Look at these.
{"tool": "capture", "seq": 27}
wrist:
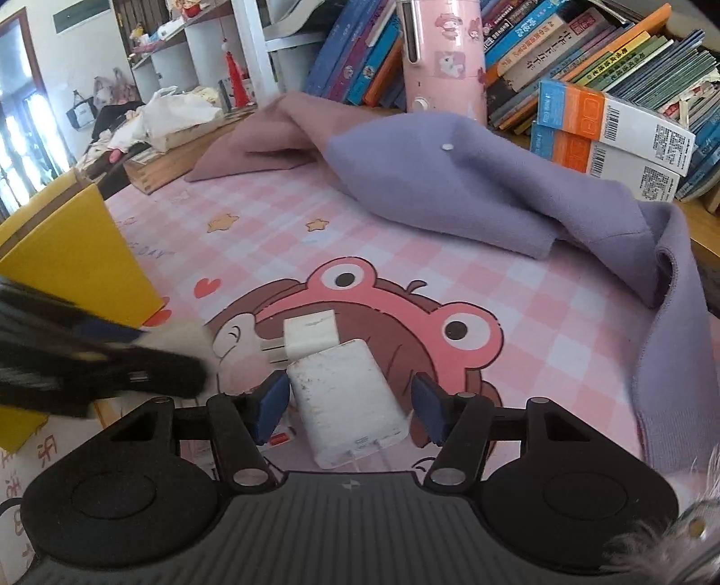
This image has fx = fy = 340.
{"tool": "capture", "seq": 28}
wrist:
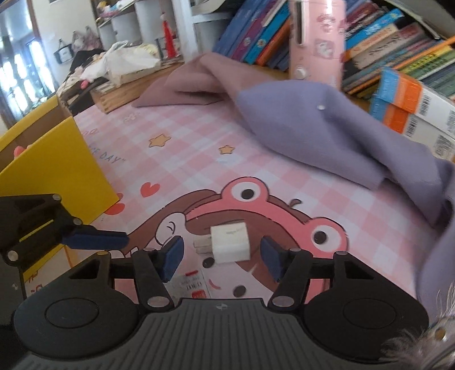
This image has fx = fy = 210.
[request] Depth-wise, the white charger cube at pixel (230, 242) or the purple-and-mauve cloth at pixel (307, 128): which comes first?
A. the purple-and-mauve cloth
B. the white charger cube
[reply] B
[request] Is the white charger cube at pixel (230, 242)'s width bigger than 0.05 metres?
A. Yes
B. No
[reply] B
